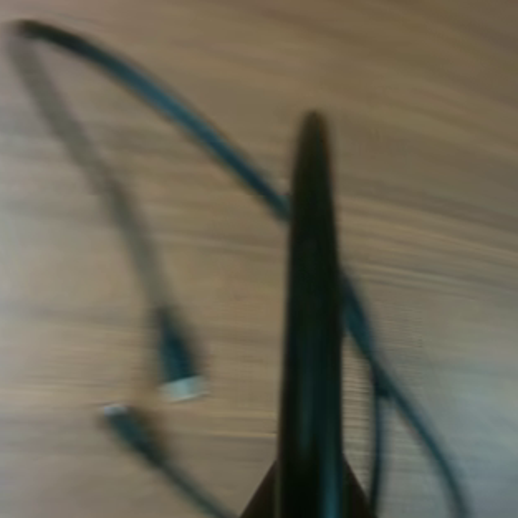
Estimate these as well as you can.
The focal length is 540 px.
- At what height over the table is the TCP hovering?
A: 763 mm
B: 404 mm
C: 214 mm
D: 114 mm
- C: 214 mm
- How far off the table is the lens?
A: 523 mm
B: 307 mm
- B: 307 mm
